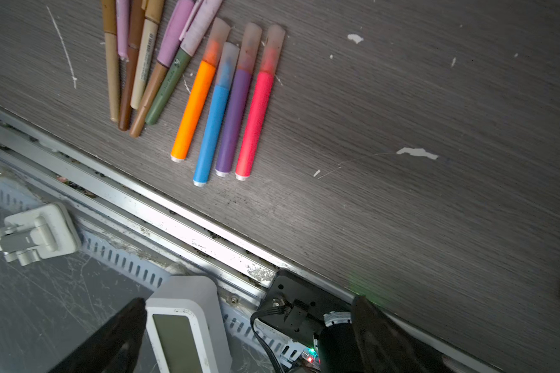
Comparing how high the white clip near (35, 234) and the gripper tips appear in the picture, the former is higher.
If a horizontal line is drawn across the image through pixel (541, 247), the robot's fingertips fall below it.
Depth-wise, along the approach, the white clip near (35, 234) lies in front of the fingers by 15 cm.
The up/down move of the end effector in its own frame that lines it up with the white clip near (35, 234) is 8 cm down.
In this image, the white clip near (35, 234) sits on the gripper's left.
